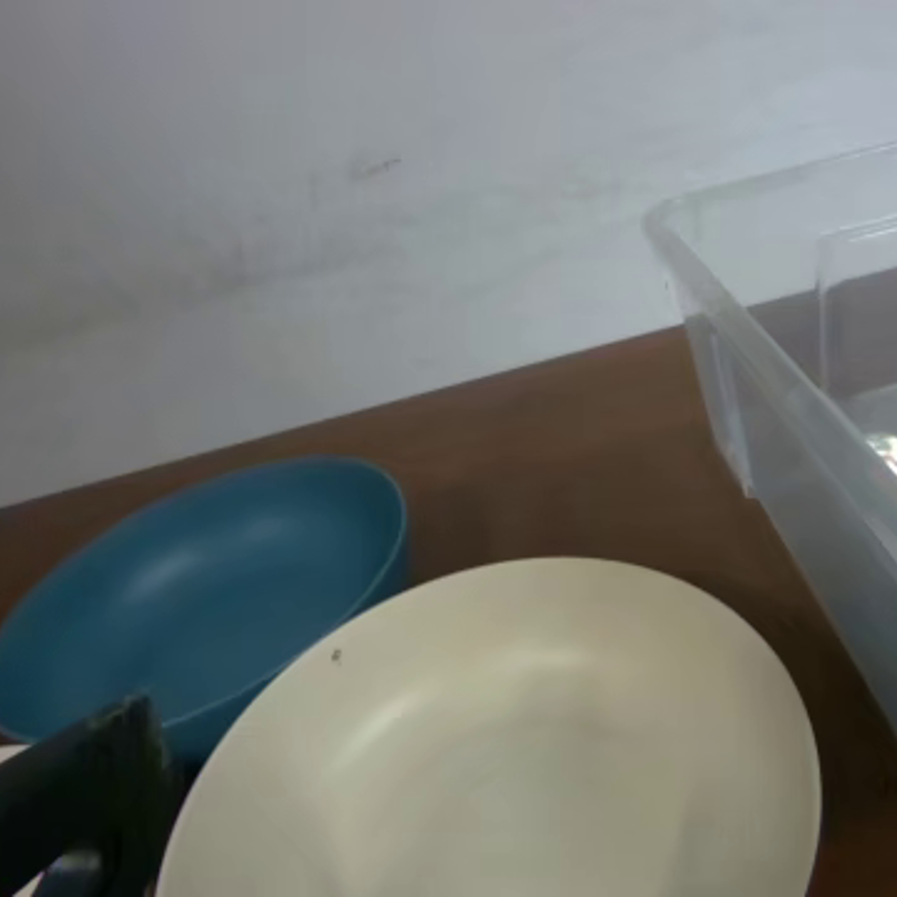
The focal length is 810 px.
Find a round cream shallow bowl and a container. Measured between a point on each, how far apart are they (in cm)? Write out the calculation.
Round cream shallow bowl: pixel (536, 736), depth ≈ 31.2 cm
Container: pixel (885, 270), depth ≈ 44.5 cm
Gap across the image ≈ 28.2 cm
Depth gap = 44.5 - 31.2 = 13.3 cm
Total distance = √(gap across the image² + depth gap²) = √(28.2² + 13.3²) = 31.2 cm
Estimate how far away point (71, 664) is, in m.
0.400
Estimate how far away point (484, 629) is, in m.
0.331
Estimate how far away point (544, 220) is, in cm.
57.4
